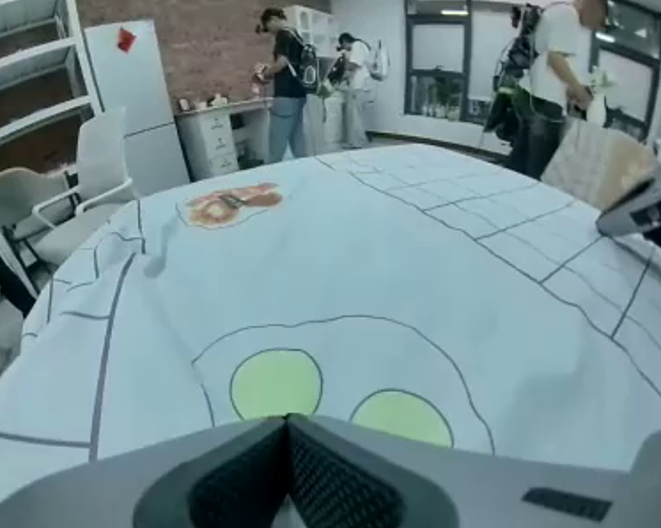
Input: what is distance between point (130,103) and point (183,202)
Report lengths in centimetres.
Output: Close to 195.2 centimetres.
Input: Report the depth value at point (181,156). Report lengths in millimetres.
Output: Roughly 1920 millimetres from the viewpoint.
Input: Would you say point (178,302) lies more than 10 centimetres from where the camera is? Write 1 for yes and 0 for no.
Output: 1
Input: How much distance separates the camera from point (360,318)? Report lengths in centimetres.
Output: About 15.7 centimetres.
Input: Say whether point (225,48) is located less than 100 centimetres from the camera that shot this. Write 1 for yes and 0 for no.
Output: 0
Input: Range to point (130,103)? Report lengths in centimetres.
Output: The depth is 142.2 centimetres.
